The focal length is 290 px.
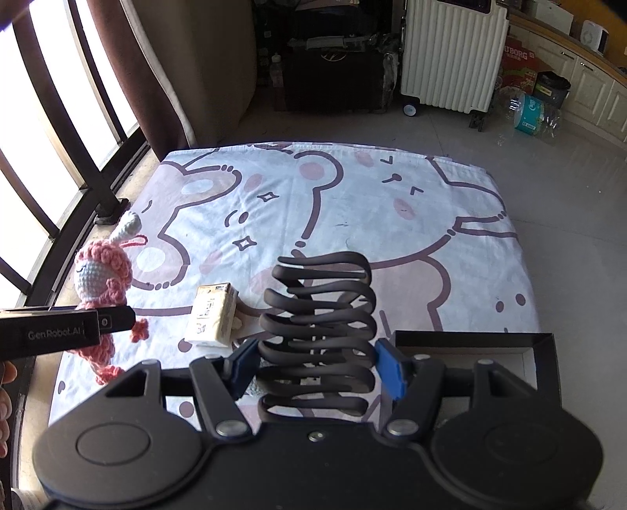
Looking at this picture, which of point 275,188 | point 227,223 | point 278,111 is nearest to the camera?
point 227,223

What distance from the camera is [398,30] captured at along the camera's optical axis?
0.97 metres

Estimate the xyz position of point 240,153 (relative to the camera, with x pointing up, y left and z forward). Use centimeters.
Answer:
(23.8, 15.9, 54.0)

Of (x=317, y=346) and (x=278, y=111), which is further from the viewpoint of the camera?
(x=278, y=111)

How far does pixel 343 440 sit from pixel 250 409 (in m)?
0.28

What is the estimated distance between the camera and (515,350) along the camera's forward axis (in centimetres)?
29.7

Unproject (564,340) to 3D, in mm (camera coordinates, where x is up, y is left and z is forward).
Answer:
(-155, -555, 470)

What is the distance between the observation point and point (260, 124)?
92.6cm

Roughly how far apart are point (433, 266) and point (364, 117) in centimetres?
77.9

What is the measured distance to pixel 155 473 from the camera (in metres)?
0.04

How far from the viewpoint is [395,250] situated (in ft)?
1.32

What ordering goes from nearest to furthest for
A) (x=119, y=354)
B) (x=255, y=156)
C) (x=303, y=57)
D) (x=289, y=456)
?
(x=289, y=456) < (x=119, y=354) < (x=255, y=156) < (x=303, y=57)

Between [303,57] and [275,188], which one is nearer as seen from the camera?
[275,188]

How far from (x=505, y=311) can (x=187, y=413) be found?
0.43m

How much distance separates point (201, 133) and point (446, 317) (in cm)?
65.1

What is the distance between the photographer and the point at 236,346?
31.5 centimetres

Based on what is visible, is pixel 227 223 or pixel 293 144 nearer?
pixel 227 223

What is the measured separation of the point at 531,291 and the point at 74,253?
929 millimetres

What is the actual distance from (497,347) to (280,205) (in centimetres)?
37.6

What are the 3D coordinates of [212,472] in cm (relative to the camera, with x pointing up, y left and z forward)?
(-3.7, 2.0, 4.2)

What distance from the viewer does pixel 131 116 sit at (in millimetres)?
589

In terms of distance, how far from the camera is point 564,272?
1.853 ft

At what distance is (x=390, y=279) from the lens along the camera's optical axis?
37.6cm
